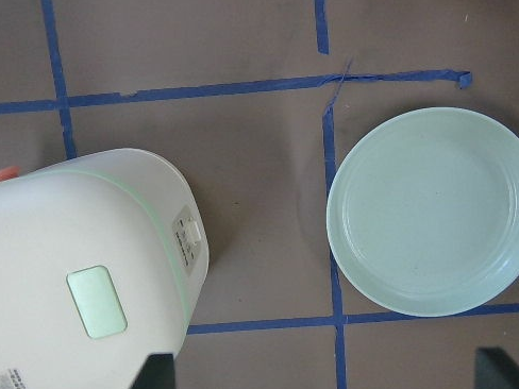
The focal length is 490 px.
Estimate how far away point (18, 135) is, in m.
0.46
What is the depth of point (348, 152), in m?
0.47
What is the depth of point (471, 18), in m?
0.44
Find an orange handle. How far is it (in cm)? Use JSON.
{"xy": [10, 172], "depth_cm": 33.0}
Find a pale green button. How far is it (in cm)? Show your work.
Location: (93, 289)
Edge pixels: (85, 269), (109, 335)
Size in pixels = √((109 − 85)² + (335 − 269)²) = 70 px
Actual size ≈ 4.4 cm
Distance from the camera = focal length × actual size ÷ size in pixels = 490 × 4.4 ÷ 70 = 30.8 cm
